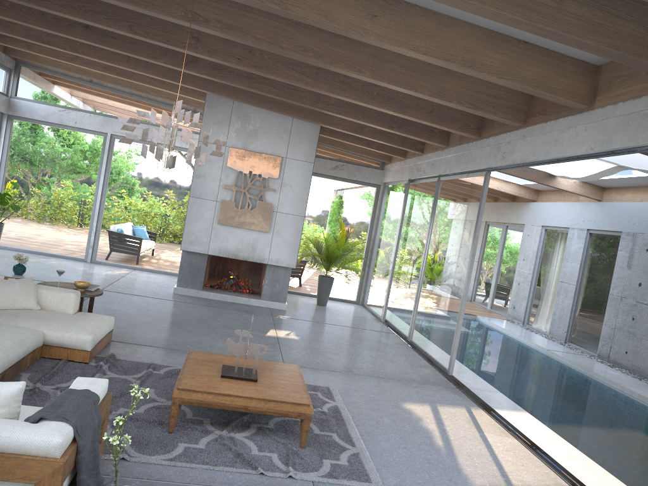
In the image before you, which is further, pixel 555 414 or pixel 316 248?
pixel 316 248

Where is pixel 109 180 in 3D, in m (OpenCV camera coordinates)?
(-4.43, -1.28, 11.57)

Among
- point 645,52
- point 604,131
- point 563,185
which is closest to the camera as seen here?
point 645,52

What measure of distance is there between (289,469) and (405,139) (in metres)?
6.80

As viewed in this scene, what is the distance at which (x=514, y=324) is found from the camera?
44.9 feet

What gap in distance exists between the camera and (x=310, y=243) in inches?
482

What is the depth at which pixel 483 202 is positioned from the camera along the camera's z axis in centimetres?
730

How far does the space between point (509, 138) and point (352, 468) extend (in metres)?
4.19

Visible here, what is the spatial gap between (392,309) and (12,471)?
8.29 metres

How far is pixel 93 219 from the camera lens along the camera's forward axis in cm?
1154

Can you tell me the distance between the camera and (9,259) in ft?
33.6

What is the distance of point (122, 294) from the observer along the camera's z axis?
8900 millimetres

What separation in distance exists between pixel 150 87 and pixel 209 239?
9.75 feet

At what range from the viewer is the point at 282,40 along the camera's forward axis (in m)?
5.71

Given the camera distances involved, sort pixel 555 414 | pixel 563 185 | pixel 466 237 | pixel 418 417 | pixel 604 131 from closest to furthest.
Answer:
pixel 604 131
pixel 418 417
pixel 555 414
pixel 466 237
pixel 563 185

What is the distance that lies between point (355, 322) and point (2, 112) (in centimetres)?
807

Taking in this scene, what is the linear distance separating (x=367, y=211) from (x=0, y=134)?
7.63 meters

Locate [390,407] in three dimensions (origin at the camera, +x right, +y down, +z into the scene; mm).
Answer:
(667, 1656, 5659)

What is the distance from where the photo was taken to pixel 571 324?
1193 cm

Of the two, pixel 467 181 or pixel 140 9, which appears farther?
pixel 467 181

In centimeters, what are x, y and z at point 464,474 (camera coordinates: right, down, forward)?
(109, 179, 435)

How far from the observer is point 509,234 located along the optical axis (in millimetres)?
15401
